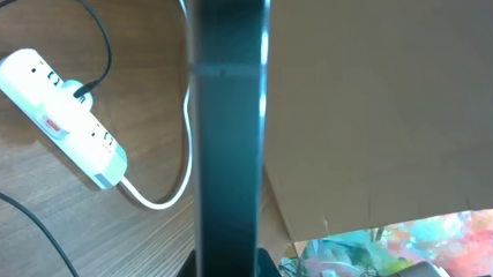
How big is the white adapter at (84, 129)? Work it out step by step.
Actual size ≈ 20.3 cm
Edges: (9, 55), (125, 170)
Size in the image = √((125 - 9)² + (170 - 55)²) = 163 px
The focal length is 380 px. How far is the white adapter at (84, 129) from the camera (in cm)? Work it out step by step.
Depth = focal length × actual size / size in the image = 380 × 20.3 / 163 = 47.3 cm
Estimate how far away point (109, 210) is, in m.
0.518
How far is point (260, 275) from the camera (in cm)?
7.5
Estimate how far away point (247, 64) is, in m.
0.049
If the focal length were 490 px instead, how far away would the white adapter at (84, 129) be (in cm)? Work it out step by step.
Depth = focal length × actual size / size in the image = 490 × 20.3 / 163 = 61.0 cm
